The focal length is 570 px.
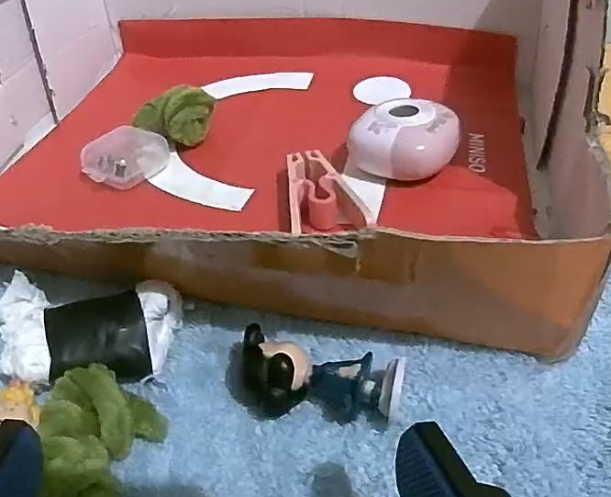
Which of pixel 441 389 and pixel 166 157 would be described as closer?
pixel 441 389

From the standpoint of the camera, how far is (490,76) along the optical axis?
1.025 feet

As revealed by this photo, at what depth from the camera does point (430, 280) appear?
0.156 m

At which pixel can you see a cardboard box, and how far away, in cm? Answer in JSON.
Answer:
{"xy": [405, 272], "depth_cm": 15.4}

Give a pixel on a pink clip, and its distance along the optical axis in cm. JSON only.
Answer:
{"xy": [316, 193], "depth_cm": 22.2}

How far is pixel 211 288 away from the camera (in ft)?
0.612

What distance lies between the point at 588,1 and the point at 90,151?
0.219 m

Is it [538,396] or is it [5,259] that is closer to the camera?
[538,396]

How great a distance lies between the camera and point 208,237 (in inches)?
5.90

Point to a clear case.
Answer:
(124,157)

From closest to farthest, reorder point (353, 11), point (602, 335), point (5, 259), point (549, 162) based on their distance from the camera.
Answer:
point (602, 335) < point (5, 259) < point (549, 162) < point (353, 11)

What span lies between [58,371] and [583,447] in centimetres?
16.9

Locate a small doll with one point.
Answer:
[8,408]

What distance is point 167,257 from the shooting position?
169 millimetres

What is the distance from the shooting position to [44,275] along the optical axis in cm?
21.5

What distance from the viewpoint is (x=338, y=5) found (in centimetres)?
31.7

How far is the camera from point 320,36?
1.083 feet

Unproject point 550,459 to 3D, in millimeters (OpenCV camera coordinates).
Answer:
(76, 61, 151)

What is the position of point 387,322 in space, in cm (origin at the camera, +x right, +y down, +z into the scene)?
(2.7, 2.4, 18.4)

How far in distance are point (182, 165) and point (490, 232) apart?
5.61 inches

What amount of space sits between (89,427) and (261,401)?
0.052 m
